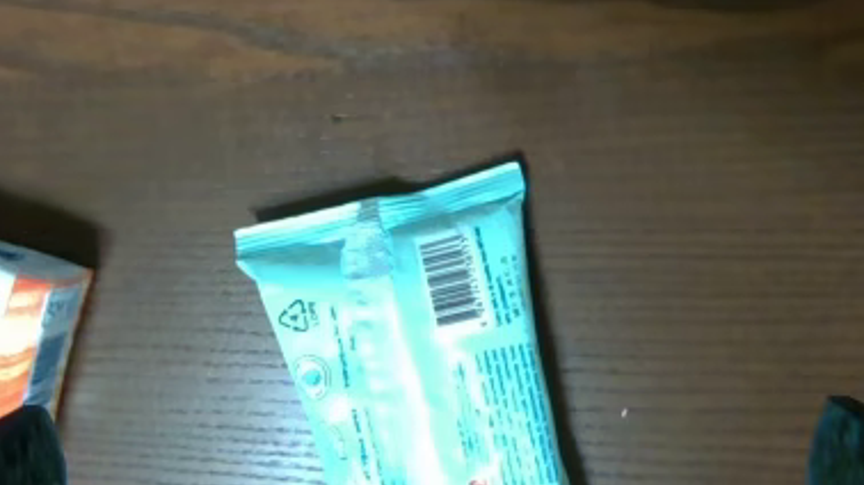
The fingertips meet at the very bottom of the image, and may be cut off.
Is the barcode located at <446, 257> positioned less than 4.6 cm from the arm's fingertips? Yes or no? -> No
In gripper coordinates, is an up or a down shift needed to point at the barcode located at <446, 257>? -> Down
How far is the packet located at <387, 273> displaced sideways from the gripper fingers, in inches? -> Left by 0.4 in
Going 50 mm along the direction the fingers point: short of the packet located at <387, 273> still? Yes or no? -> Yes
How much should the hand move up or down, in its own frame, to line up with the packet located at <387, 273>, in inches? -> Down by 1.3 in
